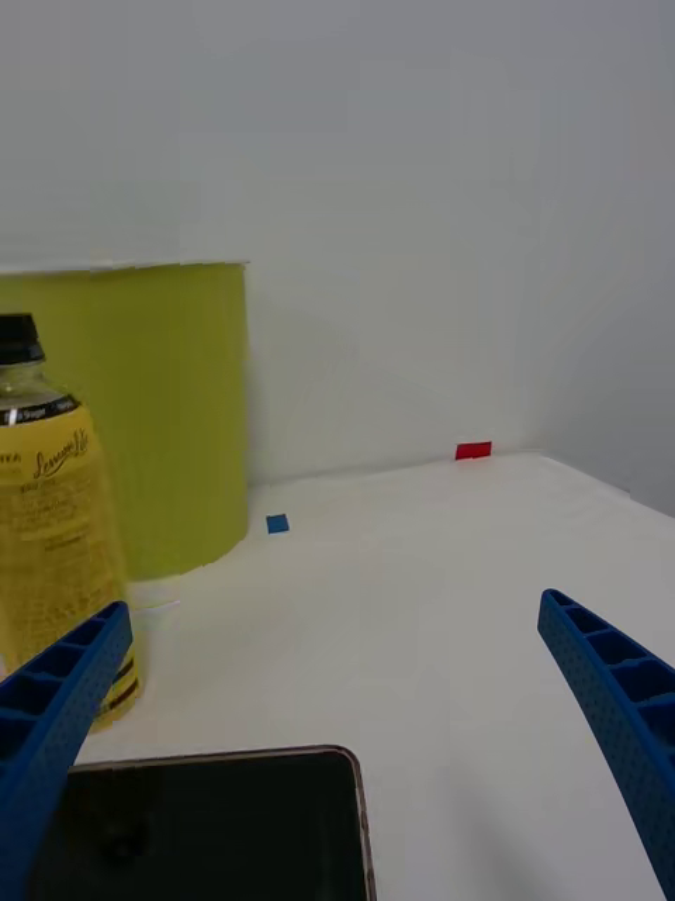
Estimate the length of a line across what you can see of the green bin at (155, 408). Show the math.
Actual size: about 22.6 cm
Edges: (121, 269), (138, 579)
Size in pixels = sqrt((138 - 121)^2 + (579 - 269)^2) = 310 px
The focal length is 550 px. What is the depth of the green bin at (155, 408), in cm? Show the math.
Depth = focal length * actual size / size in pixels = 550 * 22.6 / 310 = 40.1 cm
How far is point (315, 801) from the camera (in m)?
0.194
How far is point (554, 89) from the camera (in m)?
0.537
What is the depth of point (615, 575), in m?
0.396
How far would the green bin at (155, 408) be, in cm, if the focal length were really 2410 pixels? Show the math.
Depth = focal length * actual size / size in pixels = 2410 * 22.6 / 310 = 175.7 cm
